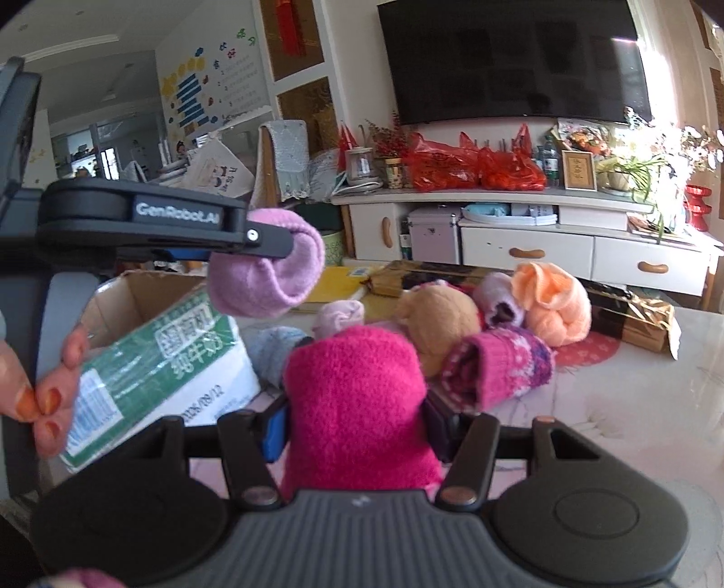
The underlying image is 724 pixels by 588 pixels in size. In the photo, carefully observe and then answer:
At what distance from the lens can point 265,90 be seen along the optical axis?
1809mm

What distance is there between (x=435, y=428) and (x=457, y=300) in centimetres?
20.6

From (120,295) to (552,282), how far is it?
592 millimetres

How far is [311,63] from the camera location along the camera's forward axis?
154.5 centimetres

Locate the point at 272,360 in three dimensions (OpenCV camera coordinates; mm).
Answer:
(-89, 43, 333)

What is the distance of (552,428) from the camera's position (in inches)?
3.02

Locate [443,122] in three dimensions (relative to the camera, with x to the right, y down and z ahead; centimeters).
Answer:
(39.9, -93.9, 139.7)

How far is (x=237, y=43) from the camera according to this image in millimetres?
1688

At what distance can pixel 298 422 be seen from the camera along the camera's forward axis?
10.9cm

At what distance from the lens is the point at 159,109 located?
369.7 centimetres

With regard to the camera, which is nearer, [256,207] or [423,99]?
[423,99]

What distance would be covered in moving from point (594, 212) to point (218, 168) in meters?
1.691

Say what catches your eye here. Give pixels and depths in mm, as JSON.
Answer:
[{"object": "hot-pink rolled sock", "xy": [358, 407], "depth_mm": 107}, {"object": "open cardboard box", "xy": [150, 325], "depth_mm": 234}]

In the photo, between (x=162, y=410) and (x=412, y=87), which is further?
(x=412, y=87)

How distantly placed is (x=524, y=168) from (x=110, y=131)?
248.02 inches

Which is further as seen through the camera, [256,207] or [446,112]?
[256,207]

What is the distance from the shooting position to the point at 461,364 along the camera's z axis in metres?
0.282

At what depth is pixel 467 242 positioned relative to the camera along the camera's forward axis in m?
1.333
